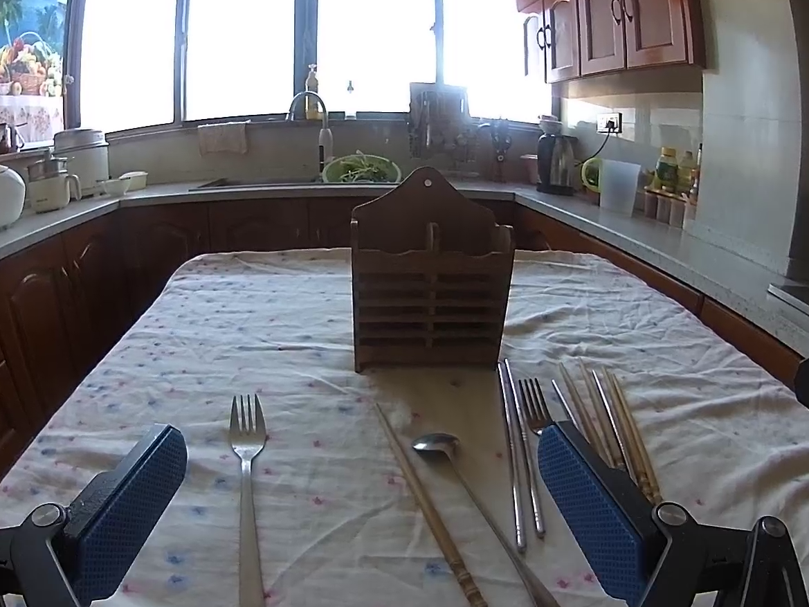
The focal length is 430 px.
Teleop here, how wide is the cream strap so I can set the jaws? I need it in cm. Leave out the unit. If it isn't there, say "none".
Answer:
none
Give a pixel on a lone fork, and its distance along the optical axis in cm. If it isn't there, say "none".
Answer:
(249, 499), 24.4 centimeters
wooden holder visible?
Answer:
yes
